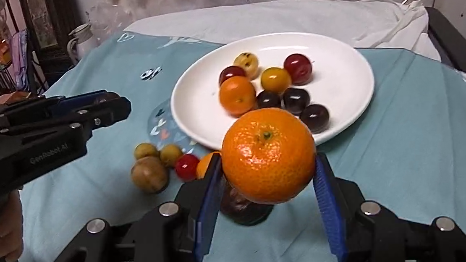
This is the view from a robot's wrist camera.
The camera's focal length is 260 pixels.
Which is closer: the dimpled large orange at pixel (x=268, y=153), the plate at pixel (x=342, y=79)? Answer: the dimpled large orange
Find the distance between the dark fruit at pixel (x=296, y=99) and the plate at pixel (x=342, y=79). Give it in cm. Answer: 8.6 cm
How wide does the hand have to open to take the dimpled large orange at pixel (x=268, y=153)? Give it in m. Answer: 0.043 m
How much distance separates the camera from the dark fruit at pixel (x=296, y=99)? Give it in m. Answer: 0.289 m
